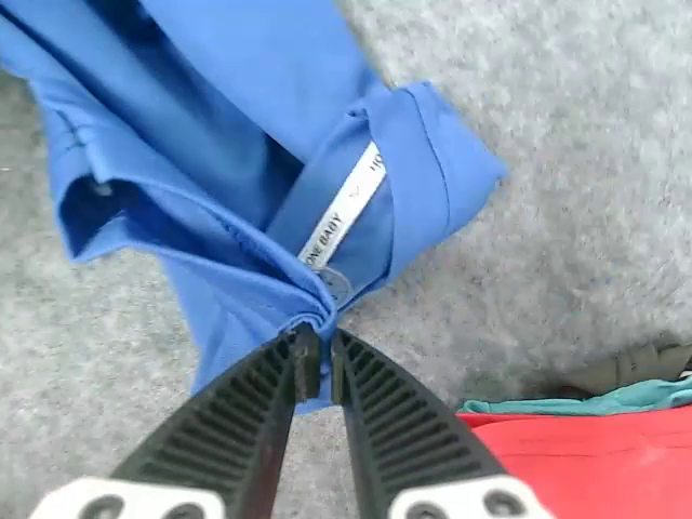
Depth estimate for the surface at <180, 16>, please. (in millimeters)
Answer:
175mm
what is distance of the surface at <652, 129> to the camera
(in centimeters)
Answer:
23.4cm
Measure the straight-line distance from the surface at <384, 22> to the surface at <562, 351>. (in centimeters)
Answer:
17.7cm
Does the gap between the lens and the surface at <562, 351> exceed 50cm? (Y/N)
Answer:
N
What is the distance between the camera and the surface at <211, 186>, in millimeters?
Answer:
178mm
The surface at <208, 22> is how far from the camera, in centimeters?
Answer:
17.6cm
